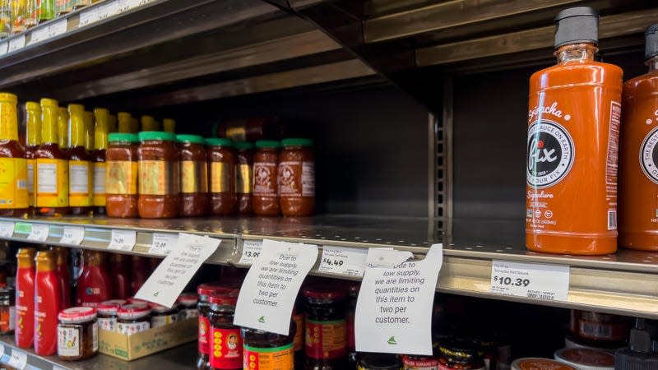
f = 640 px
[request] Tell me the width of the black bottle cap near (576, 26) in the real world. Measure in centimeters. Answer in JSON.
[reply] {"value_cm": 3.4}
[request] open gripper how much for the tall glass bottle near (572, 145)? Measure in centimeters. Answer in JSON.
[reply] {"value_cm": 8.3}
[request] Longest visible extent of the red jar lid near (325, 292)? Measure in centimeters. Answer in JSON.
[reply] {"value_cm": 5.7}
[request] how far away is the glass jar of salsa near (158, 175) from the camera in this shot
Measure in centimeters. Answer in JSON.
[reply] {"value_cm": 107.6}
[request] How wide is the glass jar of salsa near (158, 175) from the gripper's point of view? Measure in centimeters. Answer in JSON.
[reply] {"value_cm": 6.8}
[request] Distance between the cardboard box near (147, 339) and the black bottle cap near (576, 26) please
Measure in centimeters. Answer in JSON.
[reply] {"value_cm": 76.5}
